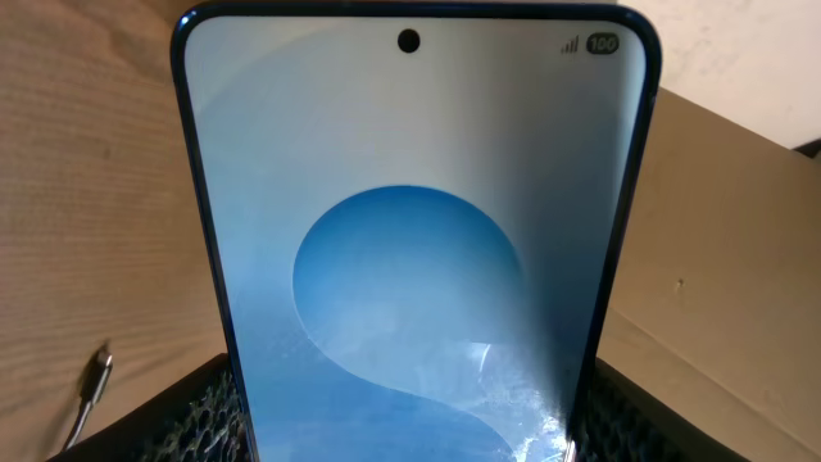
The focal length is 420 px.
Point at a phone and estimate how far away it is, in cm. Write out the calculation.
Position in the image: (417, 132)
Opposite edges: (204, 232), (624, 232)
Apparent size = 624 - 204 = 420 px
Physical size ≈ 7.8 cm
Depth = focal length × physical size / apparent size = 420 × 7.8 / 420 = 7.8 cm
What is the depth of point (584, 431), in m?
0.087
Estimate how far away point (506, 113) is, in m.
0.069
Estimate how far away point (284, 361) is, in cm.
8.9
